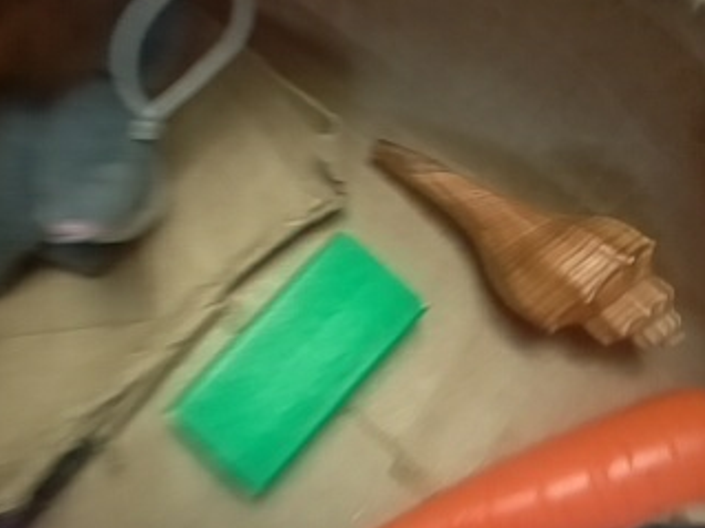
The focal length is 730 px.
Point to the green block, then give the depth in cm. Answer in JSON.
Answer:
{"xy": [297, 356], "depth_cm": 17.2}

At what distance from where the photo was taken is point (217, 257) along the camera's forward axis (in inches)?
7.44

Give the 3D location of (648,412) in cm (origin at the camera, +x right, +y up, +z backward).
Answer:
(7.0, -3.4, -17.4)

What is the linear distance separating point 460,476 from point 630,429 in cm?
4.2

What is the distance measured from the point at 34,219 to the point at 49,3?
0.227 feet

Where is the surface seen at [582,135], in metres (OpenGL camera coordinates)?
(0.058, 0.033, -0.195)

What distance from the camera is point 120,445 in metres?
0.175

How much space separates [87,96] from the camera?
156mm

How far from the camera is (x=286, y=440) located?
0.166m

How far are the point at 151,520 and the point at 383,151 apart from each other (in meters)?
0.112

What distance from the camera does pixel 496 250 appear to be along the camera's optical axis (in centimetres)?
18.2

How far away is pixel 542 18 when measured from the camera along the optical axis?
177 millimetres

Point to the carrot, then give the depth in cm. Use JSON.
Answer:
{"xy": [560, 480], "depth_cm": 16.6}

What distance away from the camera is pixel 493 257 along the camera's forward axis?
0.600 ft

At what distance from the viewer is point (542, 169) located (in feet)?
0.662

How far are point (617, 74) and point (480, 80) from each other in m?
0.035

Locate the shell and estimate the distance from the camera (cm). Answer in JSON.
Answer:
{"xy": [538, 248], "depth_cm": 17.4}
